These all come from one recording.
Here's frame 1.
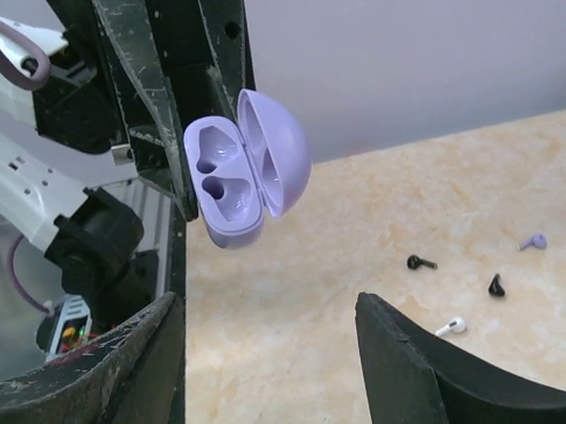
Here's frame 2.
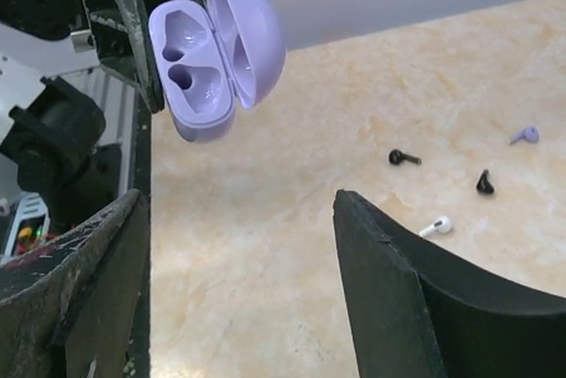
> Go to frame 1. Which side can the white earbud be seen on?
right
